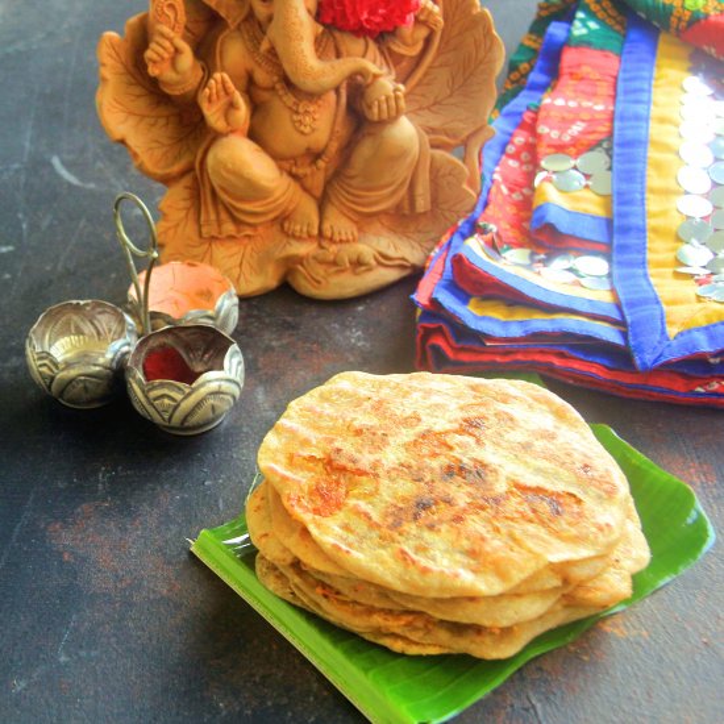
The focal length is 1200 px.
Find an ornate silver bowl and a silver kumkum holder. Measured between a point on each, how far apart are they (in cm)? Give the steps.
Ornate silver bowl: pixel (184, 378), depth ≈ 56.1 cm
Silver kumkum holder: pixel (146, 342), depth ≈ 54.9 cm
Difference across the image ≈ 2.3 cm
Depth difference = 56.1 - 54.9 = 1.2 cm
Distance = √(difference across the image² + depth difference²) = √(2.3² + 1.2²) = 2.6 cm
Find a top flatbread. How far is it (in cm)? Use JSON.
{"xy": [445, 481], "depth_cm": 47.1}
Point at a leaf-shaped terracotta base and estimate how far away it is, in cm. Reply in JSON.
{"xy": [319, 254], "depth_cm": 63.0}
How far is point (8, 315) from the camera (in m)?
0.63
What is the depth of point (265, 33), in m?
0.58
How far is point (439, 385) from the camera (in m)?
0.52
